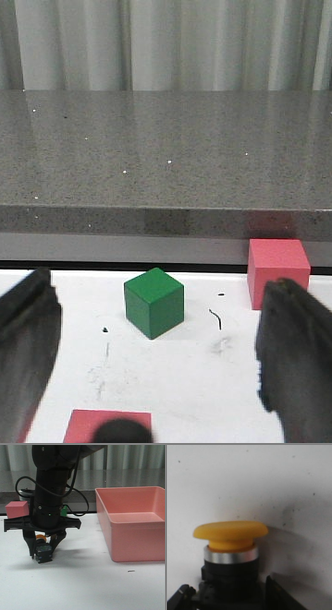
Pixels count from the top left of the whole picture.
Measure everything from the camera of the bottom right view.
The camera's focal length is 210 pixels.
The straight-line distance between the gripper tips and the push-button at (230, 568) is 2.5 centimetres.
